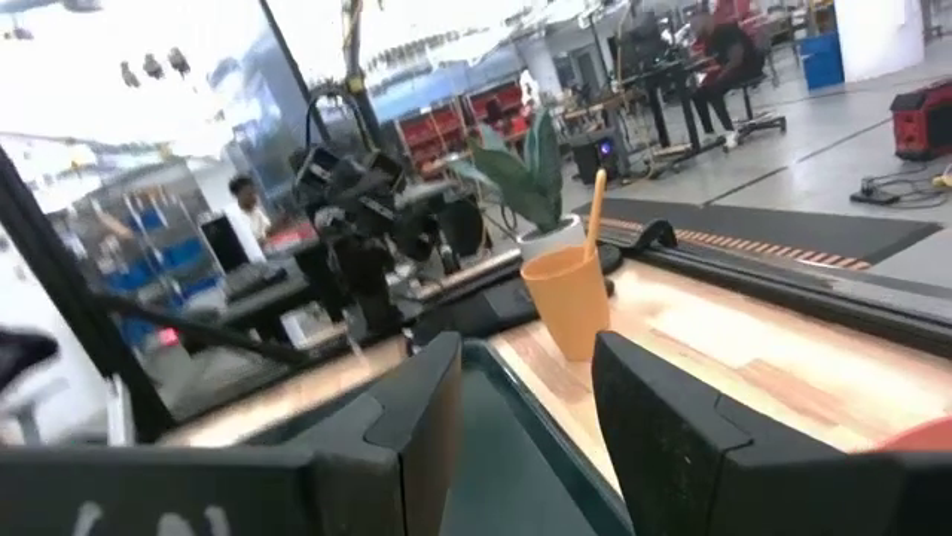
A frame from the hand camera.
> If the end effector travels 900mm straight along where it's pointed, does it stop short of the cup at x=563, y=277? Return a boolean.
false
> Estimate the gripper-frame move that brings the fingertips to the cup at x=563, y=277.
right: 71mm, then down: 120mm, then forward: 349mm
